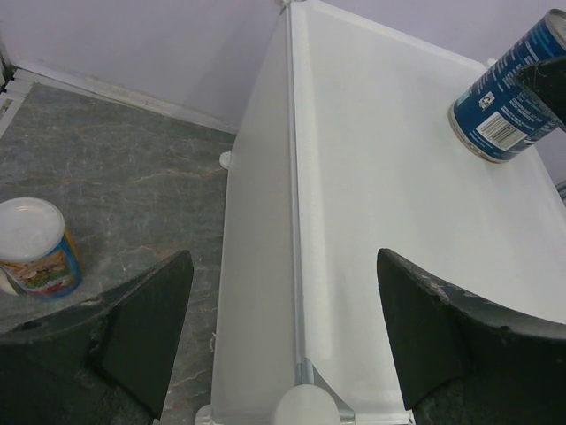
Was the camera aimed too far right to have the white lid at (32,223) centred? Yes
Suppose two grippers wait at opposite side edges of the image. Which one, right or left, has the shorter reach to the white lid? Left
